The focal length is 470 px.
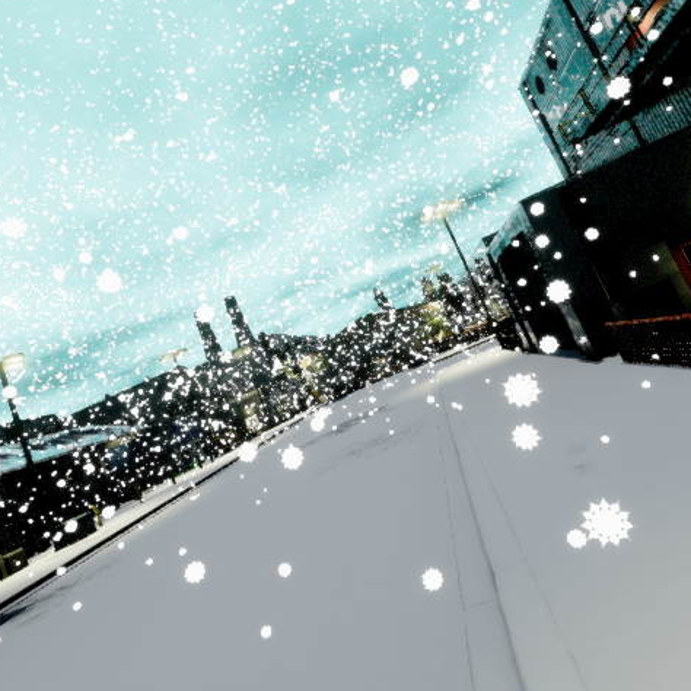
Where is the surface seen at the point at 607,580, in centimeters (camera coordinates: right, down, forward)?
(208, 185, 383)

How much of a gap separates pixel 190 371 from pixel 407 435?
945cm

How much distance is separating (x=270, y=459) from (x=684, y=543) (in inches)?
931

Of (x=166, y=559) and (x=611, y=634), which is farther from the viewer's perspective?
(x=166, y=559)

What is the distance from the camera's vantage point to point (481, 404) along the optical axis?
13.7 meters

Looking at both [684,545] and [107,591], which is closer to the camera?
[684,545]

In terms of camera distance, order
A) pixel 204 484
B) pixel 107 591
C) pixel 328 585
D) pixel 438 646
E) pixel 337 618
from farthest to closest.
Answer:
pixel 204 484 > pixel 107 591 > pixel 328 585 > pixel 337 618 > pixel 438 646

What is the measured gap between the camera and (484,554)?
217 inches

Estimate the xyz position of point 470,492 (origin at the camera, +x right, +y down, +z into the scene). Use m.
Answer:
(1.84, 2.13, 7.03)

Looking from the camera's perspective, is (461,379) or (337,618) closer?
(337,618)

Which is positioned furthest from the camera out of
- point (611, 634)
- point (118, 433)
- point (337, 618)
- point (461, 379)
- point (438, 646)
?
point (118, 433)

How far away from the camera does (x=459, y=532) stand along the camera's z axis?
6371 mm

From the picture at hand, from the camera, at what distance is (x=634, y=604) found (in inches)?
136

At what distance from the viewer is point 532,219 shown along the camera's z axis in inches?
507

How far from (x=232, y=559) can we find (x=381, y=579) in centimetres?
505

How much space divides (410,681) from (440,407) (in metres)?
14.0

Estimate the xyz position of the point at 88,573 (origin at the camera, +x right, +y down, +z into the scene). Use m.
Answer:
(-8.28, 7.28, 15.84)

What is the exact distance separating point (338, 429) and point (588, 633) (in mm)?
23368

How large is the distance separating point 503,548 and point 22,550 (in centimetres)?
2866

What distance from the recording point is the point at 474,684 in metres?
3.71

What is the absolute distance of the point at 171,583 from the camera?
10377 millimetres

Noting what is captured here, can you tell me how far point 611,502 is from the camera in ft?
16.4

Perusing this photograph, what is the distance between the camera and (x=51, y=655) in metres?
9.17
